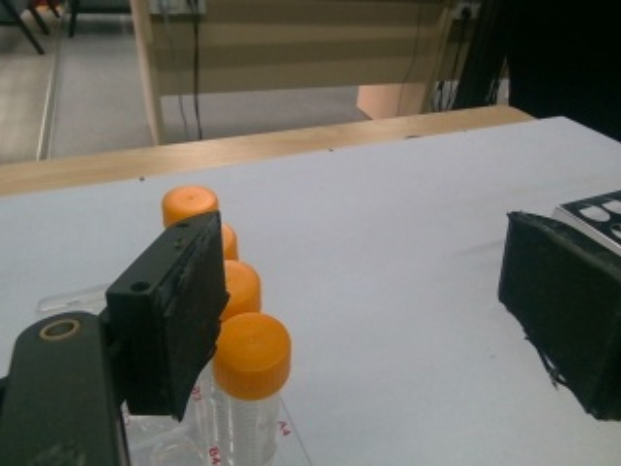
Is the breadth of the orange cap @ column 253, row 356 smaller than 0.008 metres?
no

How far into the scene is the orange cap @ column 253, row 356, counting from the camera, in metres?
approximately 0.106 metres

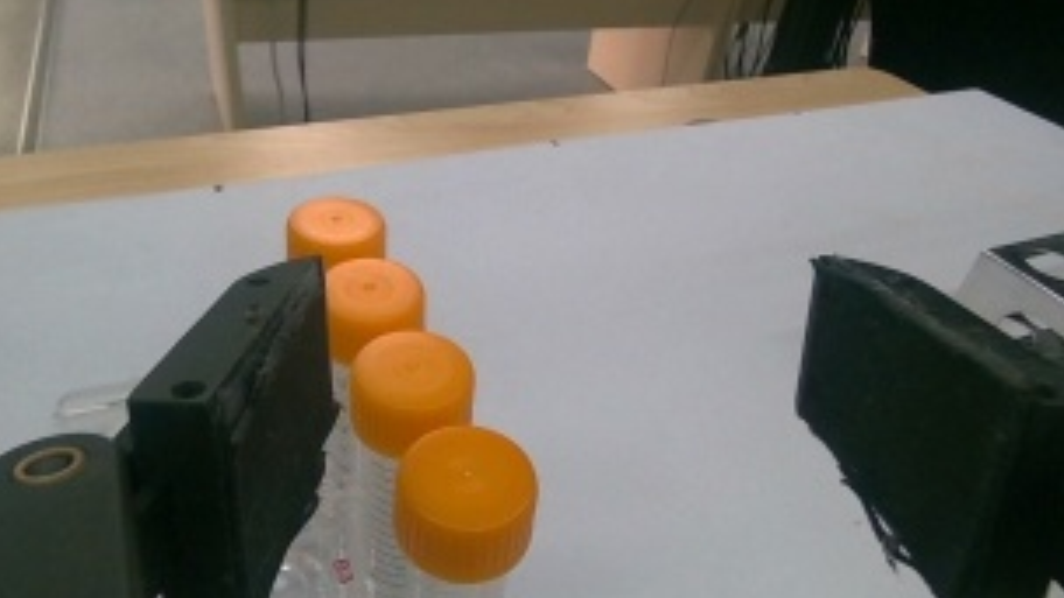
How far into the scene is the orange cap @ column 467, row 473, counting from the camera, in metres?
approximately 0.109 metres

